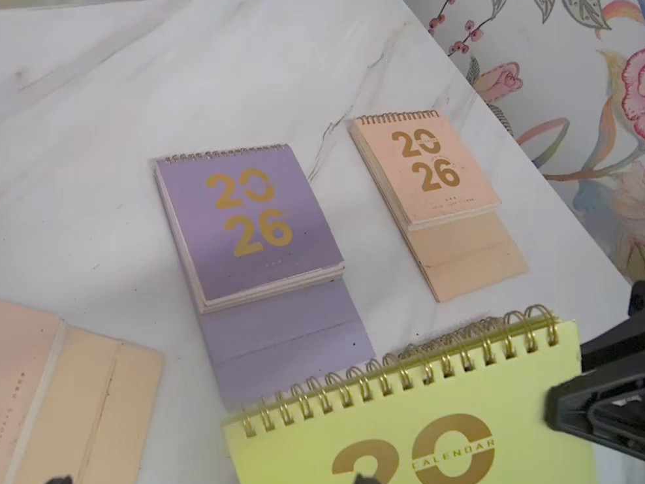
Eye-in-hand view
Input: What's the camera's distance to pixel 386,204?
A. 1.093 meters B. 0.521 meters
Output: B.
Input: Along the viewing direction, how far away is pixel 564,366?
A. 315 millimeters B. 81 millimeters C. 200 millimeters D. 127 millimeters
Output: C.
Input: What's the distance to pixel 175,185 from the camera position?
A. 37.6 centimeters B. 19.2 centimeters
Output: A.
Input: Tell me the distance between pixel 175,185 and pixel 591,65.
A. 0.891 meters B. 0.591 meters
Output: B.
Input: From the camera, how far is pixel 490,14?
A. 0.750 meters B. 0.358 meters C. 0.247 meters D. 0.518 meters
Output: A.
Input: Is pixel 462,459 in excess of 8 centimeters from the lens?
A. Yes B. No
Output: A.
